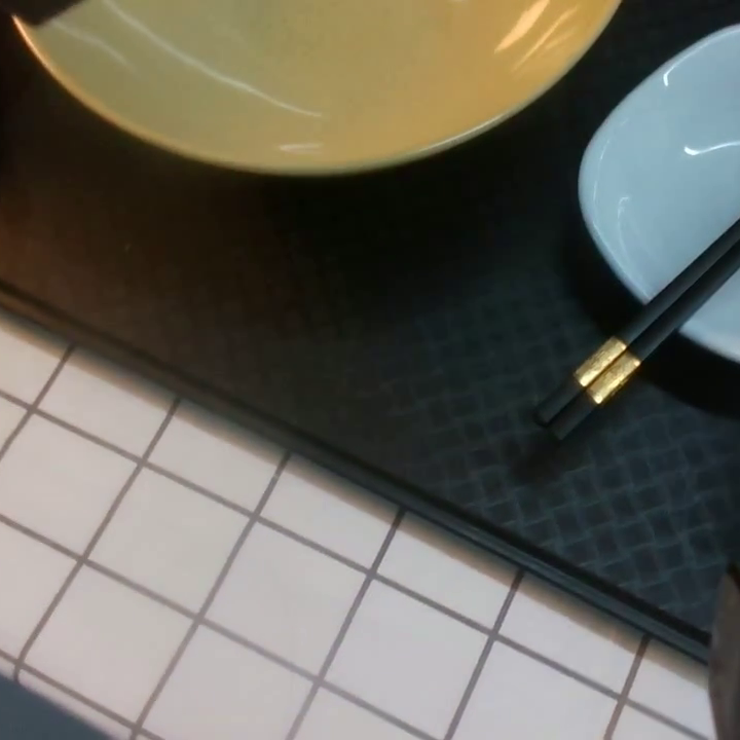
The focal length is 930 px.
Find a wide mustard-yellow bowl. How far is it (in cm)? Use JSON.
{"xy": [326, 82], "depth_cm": 36.7}
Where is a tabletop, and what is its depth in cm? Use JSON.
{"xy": [79, 492], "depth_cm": 34.7}
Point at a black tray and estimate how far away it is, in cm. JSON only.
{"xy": [285, 308], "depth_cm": 36.5}
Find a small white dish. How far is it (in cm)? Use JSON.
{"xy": [676, 206], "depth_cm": 35.6}
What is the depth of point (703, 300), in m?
0.330
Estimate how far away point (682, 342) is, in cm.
35.2
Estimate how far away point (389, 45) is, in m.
0.373
